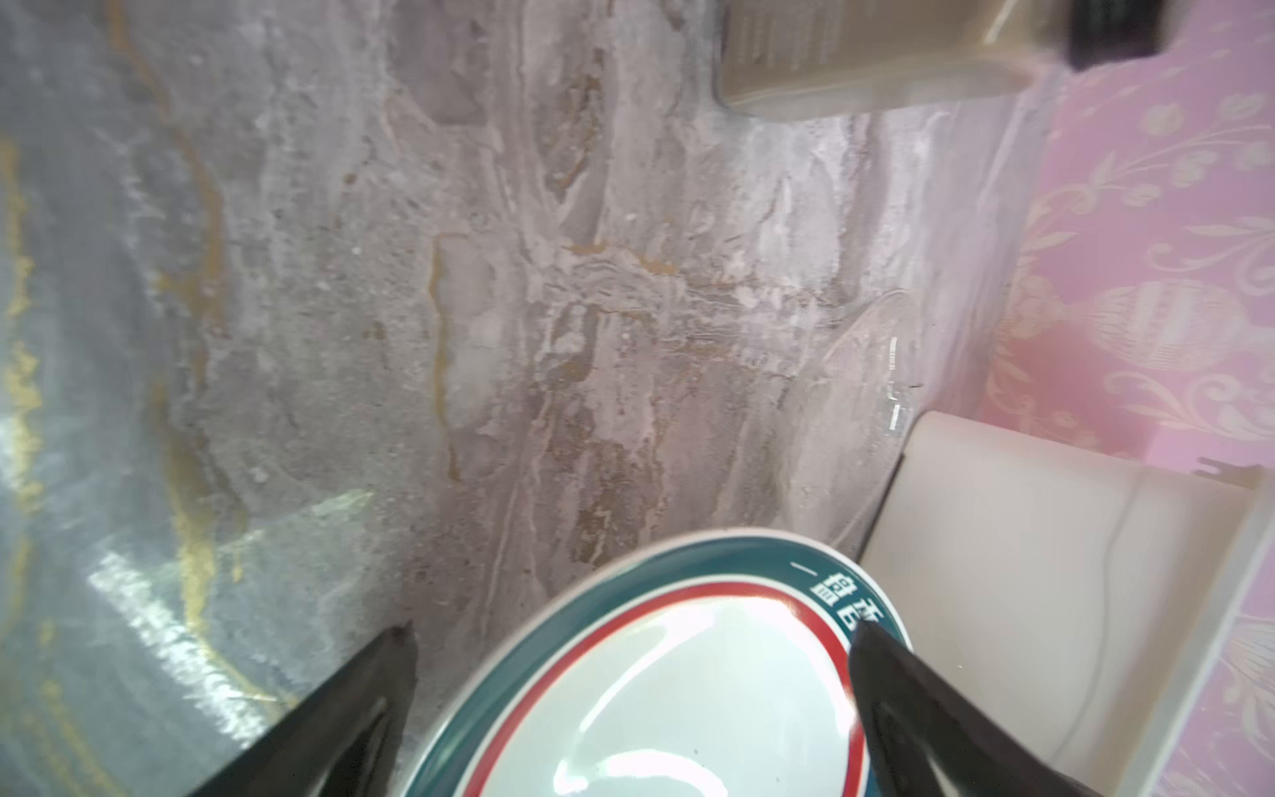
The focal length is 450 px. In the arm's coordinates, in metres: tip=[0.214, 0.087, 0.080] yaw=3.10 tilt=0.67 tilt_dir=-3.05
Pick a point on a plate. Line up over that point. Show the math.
Plate: at (670, 685)
Going straight down, the gripper lands at: (582, 595)
Error right in the image: about 0.025 m
Error up in the image: about -0.045 m
Image right, in the arm's axes = (cos(yaw), sin(yaw)) = (cos(3.10), sin(3.10)) = (-0.999, 0.042)
Image up, in the arm's axes = (-sin(yaw), cos(yaw)) = (-0.042, -0.999)
Move = error right * image right + error up * image up = 0.025 * (-0.999, 0.042) + (-0.045) * (-0.042, -0.999) = (-0.023, 0.046) m
Goal = tip + move = (0.214, 0.087) + (-0.023, 0.046) = (0.191, 0.133) m
Distance to move = sqrt((-0.023)^2 + 0.046^2) = 0.051 m
Lined up before moving (within 0.02 m)? 0.051 >= 0.02, so no
